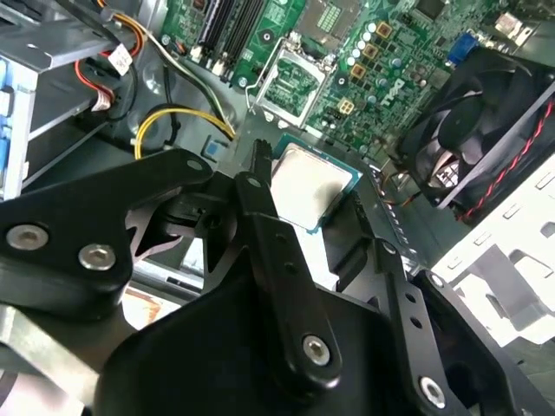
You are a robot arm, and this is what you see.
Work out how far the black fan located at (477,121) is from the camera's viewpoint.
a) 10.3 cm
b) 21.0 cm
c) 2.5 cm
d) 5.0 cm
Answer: b)
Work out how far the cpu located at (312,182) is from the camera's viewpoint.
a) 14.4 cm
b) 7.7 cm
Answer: a)
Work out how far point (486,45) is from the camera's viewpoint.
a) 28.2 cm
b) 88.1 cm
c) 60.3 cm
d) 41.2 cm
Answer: a)
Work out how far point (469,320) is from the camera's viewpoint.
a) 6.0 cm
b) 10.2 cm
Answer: b)
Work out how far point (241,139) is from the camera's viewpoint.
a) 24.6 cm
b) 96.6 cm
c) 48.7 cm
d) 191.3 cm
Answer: a)
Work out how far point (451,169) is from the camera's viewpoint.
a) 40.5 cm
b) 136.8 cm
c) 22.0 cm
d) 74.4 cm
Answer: c)
